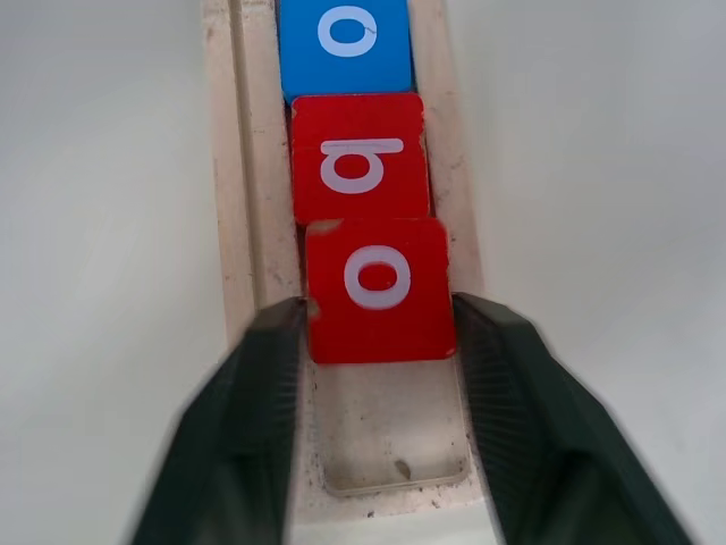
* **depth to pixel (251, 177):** 11.4 cm
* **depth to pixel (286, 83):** 11.0 cm
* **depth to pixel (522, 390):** 6.5 cm
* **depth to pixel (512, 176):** 11.4 cm
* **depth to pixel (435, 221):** 9.8 cm
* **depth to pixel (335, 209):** 10.2 cm
